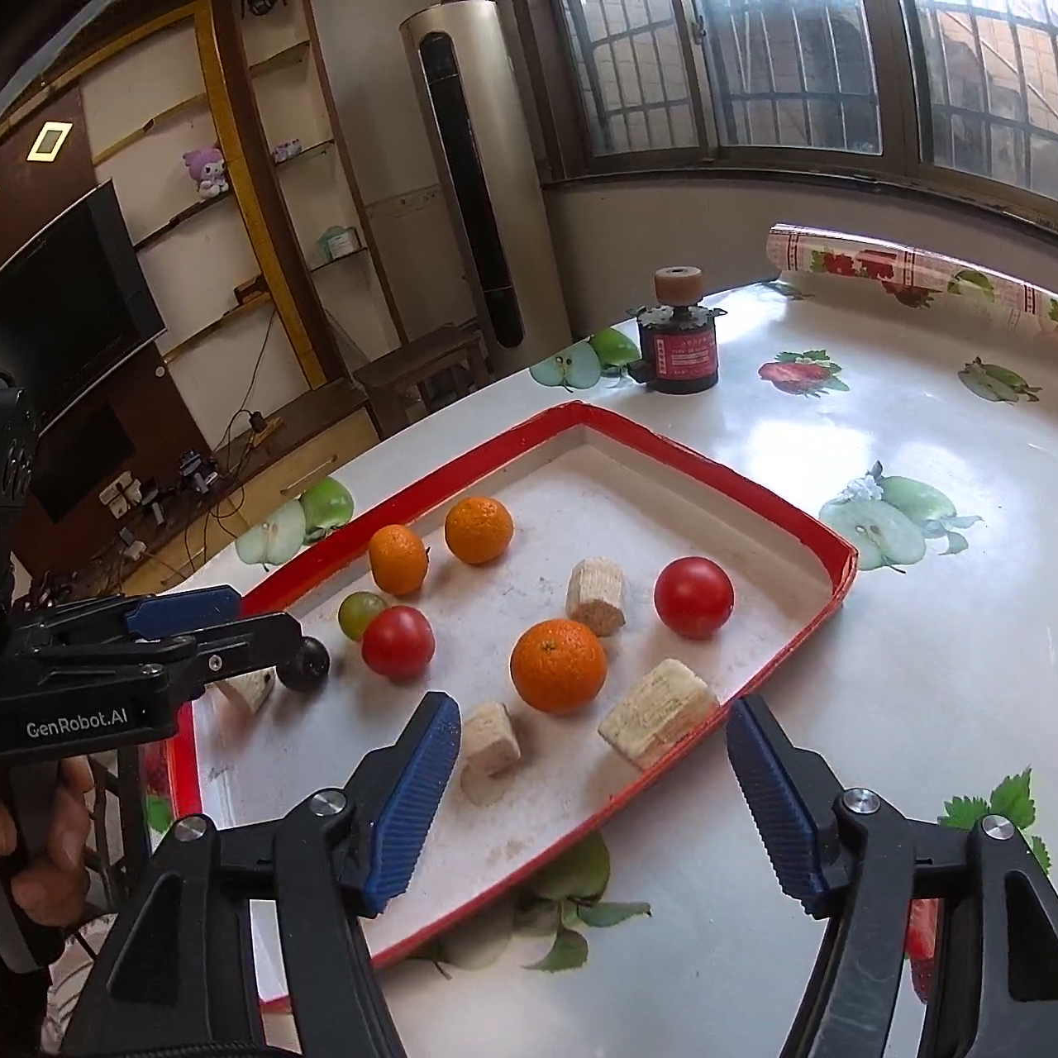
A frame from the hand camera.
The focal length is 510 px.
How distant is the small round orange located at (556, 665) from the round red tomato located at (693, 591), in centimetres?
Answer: It's about 6.0 cm.
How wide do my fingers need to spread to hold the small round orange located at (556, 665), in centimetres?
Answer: 3.5 cm or so.
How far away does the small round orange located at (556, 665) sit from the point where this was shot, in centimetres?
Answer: 17.7 cm from the camera.
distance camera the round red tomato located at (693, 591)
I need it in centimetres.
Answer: Roughly 19.4 cm from the viewpoint.
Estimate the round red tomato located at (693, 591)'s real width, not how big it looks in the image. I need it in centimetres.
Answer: I'd put it at 3.1 cm.
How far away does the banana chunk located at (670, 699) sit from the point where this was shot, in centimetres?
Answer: Roughly 16.5 cm from the viewpoint.
